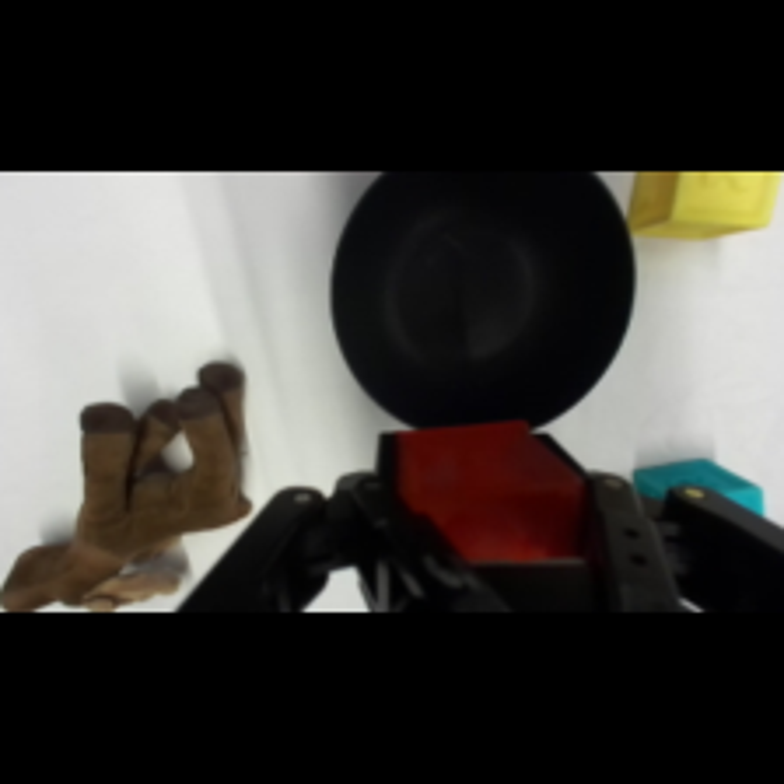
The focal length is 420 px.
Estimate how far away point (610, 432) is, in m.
0.324
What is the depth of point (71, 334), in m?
0.327
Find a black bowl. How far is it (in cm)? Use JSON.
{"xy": [460, 299], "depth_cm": 30.5}
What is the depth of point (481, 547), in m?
0.115
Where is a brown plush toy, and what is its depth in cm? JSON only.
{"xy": [134, 509], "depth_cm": 29.3}
